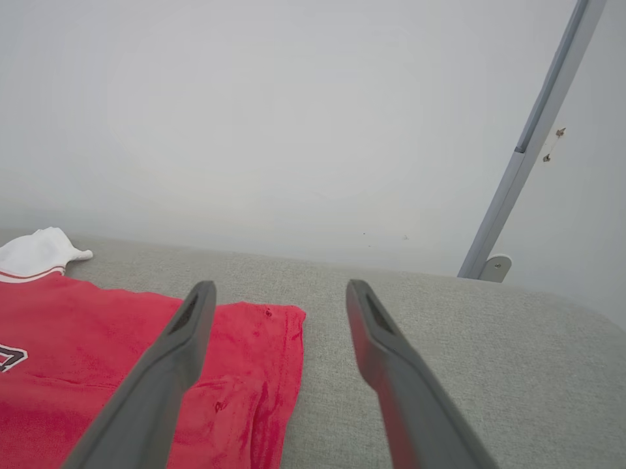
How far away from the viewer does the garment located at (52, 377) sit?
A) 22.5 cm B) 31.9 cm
A
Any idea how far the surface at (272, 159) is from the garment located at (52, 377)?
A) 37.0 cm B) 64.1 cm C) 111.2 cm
A
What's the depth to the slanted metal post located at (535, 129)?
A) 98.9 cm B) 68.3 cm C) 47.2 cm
C
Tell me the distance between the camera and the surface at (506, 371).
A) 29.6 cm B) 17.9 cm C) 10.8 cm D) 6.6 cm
A
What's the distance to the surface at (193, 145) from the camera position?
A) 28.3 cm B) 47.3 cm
B
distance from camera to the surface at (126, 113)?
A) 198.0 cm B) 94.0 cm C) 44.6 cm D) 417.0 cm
C
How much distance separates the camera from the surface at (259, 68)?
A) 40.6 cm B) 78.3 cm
A
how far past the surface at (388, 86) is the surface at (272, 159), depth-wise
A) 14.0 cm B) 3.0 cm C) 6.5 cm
C
